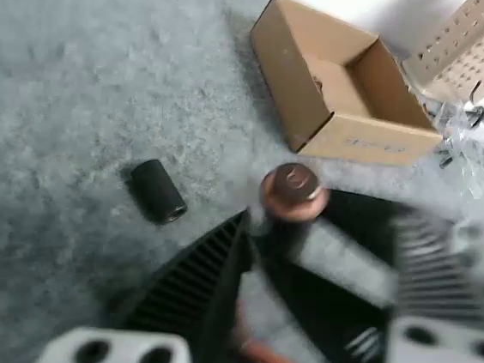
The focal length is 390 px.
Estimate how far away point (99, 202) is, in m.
0.197
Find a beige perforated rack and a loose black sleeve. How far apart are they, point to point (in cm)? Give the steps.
Beige perforated rack: at (480, 38), depth ~ 54.5 cm
Loose black sleeve: at (158, 189), depth ~ 20.6 cm
Difference across the image ~ 39.9 cm
Depth difference = 54.5 - 20.6 = 33.9 cm
Total distance = sqrt(difference across the image**2 + depth difference**2) = sqrt(39.9**2 + 33.9**2) = 52.4 cm
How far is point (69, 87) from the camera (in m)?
0.231
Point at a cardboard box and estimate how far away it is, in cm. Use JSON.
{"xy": [282, 68], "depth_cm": 33.0}
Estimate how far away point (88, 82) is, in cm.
24.1
